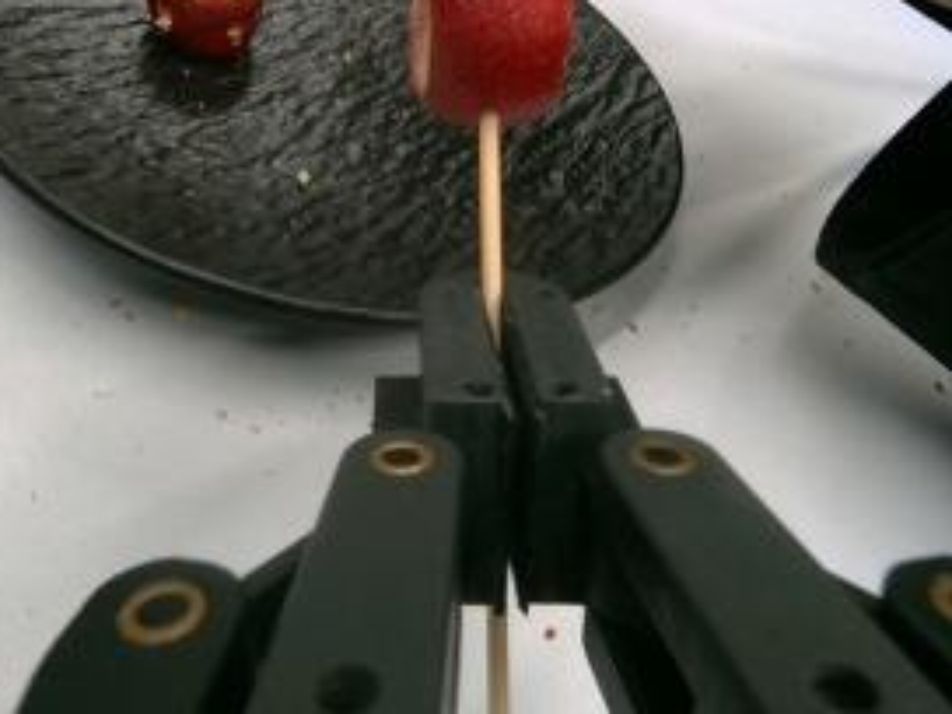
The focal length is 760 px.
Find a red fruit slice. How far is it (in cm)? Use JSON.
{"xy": [204, 1], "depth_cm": 20.3}
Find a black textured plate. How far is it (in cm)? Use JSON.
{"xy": [267, 173], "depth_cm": 18.9}
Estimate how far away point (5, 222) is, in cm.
17.1
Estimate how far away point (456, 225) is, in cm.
19.3
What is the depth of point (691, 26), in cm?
34.4
